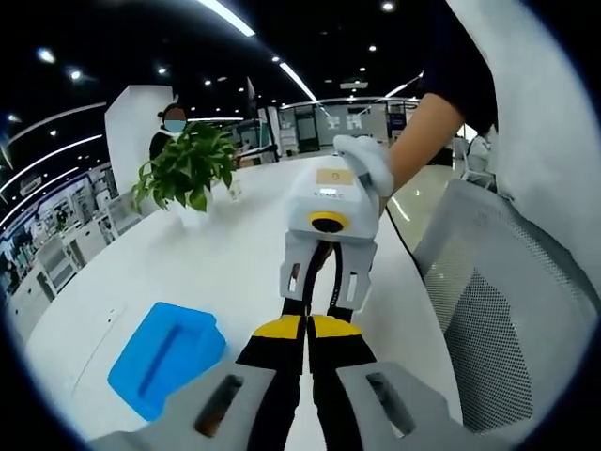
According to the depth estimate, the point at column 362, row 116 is 5.05 meters from the camera.
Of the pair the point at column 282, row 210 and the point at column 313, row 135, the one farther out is the point at column 313, row 135.
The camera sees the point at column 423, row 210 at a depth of 2.41 meters.
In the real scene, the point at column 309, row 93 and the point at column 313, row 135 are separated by 1.33 meters, point to point.
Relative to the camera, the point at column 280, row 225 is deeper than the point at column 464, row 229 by 0.30 meters.
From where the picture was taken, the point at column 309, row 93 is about 4.83 meters away.
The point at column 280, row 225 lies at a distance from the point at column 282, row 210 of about 0.10 meters.
